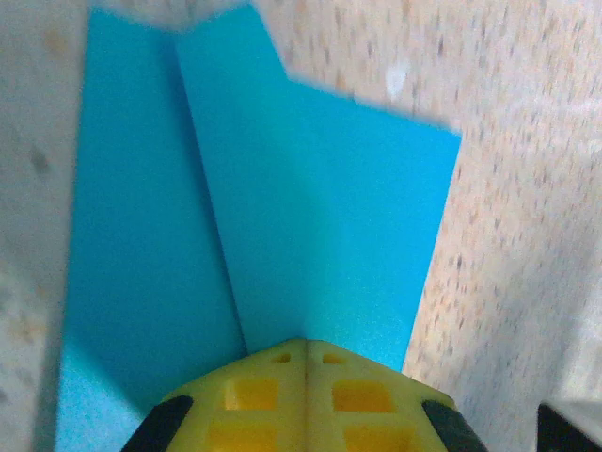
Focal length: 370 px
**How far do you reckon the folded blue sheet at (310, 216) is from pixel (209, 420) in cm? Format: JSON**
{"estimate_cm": 4.6}

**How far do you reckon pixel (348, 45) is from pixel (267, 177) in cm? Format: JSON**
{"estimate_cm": 3.4}

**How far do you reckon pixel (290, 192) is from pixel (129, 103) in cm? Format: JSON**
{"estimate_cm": 3.6}

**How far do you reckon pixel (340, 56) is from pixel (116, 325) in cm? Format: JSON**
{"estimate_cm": 7.0}

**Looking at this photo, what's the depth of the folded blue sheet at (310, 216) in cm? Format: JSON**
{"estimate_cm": 8.5}

